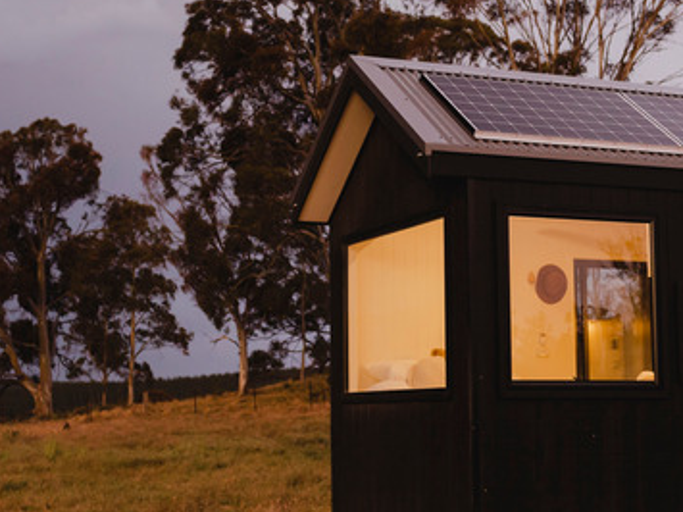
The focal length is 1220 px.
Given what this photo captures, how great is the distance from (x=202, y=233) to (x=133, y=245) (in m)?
5.03

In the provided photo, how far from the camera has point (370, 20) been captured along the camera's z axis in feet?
113

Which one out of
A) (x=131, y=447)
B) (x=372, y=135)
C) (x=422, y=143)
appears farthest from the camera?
(x=131, y=447)

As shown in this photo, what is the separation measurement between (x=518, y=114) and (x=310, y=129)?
28.9 meters

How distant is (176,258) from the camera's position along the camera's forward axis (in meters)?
42.7

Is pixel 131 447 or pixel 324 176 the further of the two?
pixel 131 447

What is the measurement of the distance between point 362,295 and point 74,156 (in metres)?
40.6

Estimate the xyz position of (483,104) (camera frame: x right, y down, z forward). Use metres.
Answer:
(1.09, -1.16, 9.35)

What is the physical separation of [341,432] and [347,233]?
170 centimetres

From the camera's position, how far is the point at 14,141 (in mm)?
49398

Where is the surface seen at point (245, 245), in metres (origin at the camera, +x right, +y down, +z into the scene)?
(-3.20, -0.35, 40.54)

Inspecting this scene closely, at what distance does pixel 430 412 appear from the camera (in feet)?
29.1

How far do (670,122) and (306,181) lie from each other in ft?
10.2

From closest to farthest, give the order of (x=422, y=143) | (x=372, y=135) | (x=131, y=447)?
(x=422, y=143) < (x=372, y=135) < (x=131, y=447)

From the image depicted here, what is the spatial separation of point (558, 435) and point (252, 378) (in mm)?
35274

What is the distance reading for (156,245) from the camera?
44.1 meters

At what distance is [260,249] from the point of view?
4056cm

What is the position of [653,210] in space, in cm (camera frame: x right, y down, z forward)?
(231, -33, 899)

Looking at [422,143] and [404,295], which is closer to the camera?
[422,143]

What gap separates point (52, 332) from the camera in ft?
159

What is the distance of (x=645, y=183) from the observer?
29.4ft

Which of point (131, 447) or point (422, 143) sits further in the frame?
point (131, 447)

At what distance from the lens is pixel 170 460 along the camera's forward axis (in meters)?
23.9
